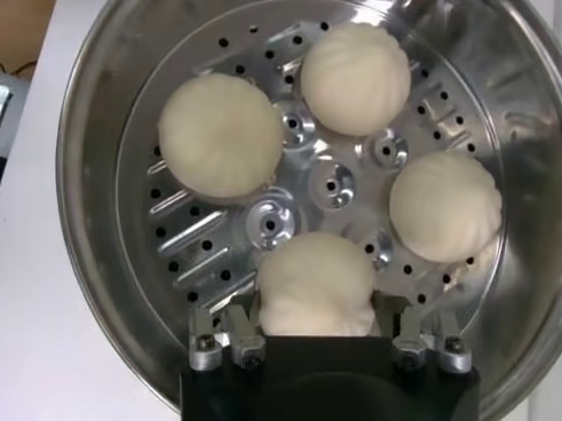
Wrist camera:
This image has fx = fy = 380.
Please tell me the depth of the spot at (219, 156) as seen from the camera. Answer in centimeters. 21.9cm
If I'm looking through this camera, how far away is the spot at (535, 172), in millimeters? 235mm
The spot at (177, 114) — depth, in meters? 0.219m
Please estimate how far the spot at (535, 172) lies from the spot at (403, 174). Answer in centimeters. 8.4cm
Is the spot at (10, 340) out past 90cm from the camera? no
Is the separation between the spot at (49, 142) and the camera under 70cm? yes
